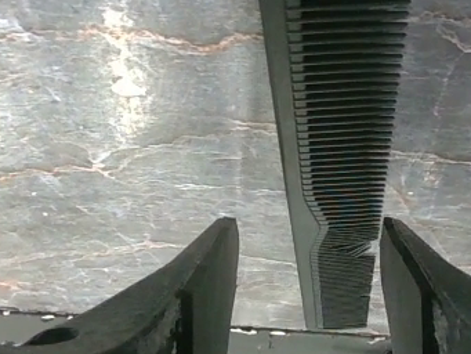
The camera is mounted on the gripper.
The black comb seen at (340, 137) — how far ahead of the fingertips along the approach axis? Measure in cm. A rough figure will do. 1
